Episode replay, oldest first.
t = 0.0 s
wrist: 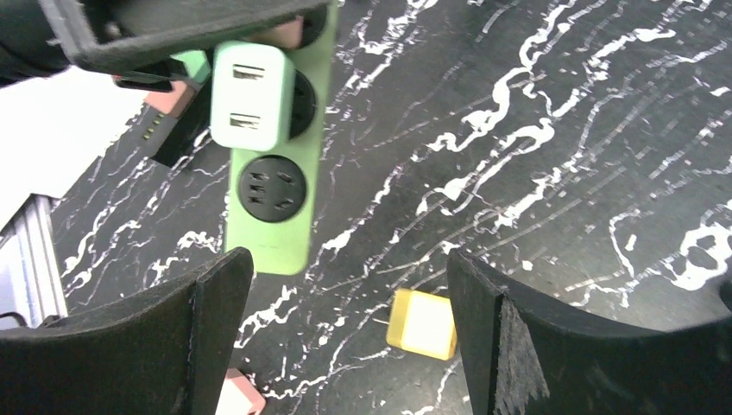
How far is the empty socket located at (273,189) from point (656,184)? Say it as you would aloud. two hundred forty-three millimetres
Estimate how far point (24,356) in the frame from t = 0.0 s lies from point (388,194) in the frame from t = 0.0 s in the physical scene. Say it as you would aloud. two hundred eighty-three millimetres
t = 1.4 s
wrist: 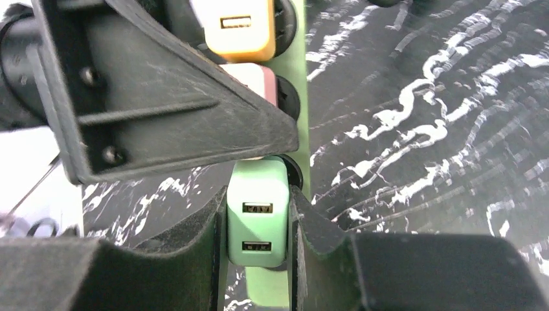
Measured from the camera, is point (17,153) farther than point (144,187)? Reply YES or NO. YES
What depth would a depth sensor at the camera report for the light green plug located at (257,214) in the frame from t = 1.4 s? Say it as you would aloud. one hundred nineteen millimetres
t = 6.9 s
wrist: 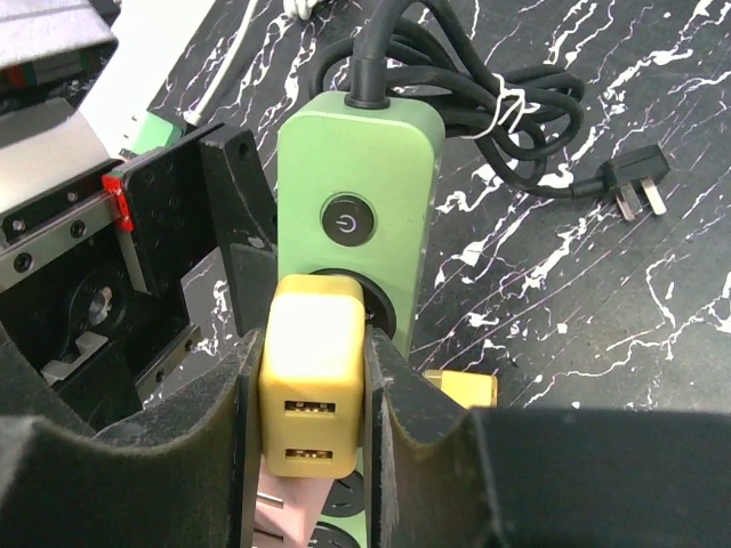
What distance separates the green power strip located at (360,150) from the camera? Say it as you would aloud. one hundred thirty-five millimetres
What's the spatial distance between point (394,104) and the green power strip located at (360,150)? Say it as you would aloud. nineteen millimetres
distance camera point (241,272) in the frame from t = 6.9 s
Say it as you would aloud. two hundred ten millimetres
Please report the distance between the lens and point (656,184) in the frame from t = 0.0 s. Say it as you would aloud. two hundred forty-two millimetres
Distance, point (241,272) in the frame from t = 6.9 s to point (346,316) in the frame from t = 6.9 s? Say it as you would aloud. ninety-three millimetres
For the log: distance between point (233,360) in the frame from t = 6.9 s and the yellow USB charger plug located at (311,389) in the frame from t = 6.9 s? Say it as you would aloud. nineteen millimetres
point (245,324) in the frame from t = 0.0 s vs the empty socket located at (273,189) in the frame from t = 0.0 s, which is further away point (245,324) in the frame from t = 0.0 s
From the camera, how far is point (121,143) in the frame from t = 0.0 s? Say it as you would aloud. five hundred twenty-six millimetres
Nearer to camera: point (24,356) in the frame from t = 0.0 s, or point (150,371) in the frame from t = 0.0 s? point (24,356) in the frame from t = 0.0 s
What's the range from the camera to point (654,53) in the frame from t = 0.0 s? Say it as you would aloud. two hundred sixty-three millimetres
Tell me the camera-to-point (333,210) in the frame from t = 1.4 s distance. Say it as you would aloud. two hundred ninety-one millimetres
